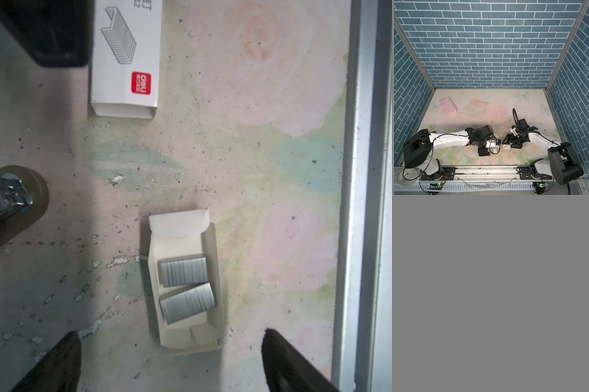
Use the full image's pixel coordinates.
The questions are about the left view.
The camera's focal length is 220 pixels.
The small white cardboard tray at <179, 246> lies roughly 4.2 centimeters from the fingertips.
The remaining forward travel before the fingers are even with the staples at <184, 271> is 2.8 centimeters.
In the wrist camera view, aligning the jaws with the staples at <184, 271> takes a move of 0.8 centimeters right and 1.0 centimeters up.
